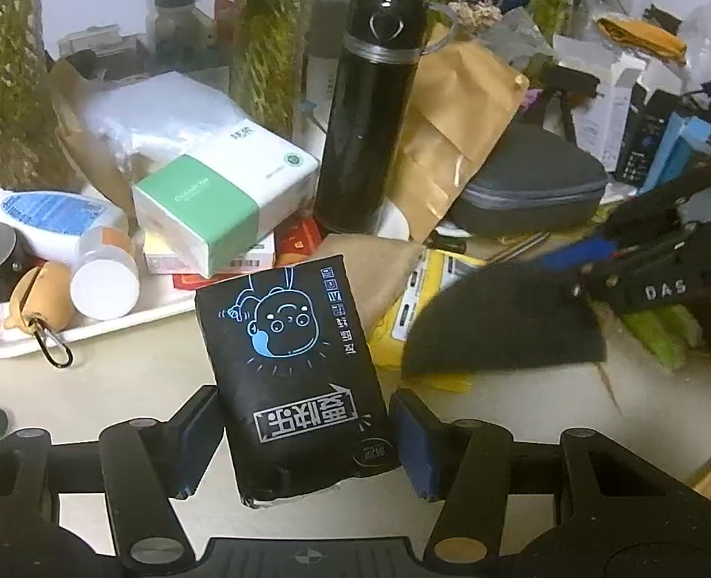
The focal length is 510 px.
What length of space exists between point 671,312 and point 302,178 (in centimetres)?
37.6

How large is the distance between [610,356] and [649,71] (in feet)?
1.43

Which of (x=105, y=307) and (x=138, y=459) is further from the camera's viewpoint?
(x=105, y=307)

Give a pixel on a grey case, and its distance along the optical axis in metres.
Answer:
[526, 179], 0.488 metres

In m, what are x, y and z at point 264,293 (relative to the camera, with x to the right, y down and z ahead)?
(-0.027, 0.001, 0.150)

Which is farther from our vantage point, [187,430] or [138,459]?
[187,430]

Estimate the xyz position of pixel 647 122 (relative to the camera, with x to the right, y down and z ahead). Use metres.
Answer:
(0.408, -0.225, 0.598)

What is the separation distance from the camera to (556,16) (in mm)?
646

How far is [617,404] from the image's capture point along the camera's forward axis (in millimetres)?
407

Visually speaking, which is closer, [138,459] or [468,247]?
[138,459]

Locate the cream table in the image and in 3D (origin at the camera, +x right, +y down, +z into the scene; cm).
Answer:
[92, 394], at (-18.8, 7.7, 32.8)

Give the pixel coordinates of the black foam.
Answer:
(505, 325)

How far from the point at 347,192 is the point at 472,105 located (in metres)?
0.15

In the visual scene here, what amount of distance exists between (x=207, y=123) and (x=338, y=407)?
1.232 ft

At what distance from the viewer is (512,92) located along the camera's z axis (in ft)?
1.37

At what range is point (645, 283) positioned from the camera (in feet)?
0.71

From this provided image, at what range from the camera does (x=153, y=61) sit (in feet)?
2.36

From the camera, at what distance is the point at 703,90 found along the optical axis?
63.4cm

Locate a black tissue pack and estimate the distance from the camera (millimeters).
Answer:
[298, 372], 144 millimeters

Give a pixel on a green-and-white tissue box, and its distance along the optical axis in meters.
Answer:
(221, 194), 0.374 meters

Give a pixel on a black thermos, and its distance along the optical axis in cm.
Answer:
[367, 110], 39.1 cm

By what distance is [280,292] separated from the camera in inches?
5.92

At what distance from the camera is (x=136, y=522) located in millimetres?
64
